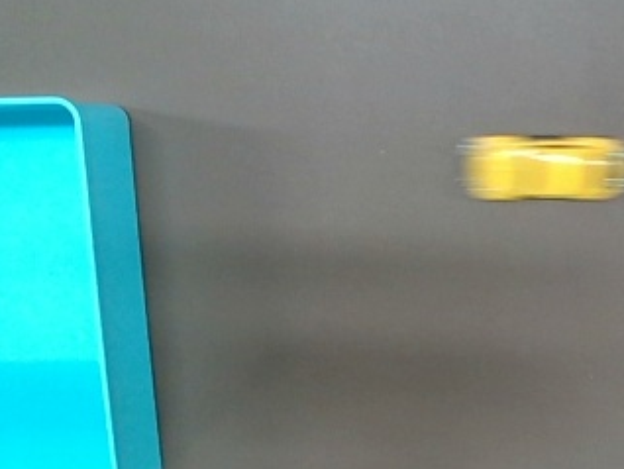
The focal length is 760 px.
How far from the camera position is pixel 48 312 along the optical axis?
2.072ft

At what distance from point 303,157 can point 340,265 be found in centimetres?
8.7

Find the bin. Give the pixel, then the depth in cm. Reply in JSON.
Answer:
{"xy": [116, 303], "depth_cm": 54.2}

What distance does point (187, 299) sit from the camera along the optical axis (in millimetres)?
613

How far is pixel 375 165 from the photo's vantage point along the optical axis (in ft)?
1.863

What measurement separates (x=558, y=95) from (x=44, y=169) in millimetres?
389

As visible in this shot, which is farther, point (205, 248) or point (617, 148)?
point (205, 248)

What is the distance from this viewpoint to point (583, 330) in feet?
1.875

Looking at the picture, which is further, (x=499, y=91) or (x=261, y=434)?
(x=261, y=434)

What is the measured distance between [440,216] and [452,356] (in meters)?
0.112

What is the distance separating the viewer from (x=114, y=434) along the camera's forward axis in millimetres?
526

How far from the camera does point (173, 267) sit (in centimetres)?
60.8

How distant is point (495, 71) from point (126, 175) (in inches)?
11.02

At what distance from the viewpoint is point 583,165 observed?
1.759ft

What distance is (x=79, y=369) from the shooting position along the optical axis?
0.638 m

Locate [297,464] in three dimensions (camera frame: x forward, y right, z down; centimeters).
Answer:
(63.1, -1.0, 18.6)

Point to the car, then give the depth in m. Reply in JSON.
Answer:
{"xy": [552, 171], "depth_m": 0.540}

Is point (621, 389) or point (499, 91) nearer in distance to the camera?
point (499, 91)

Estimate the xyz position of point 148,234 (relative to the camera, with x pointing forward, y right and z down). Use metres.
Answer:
(0.605, -0.123, 0.000)
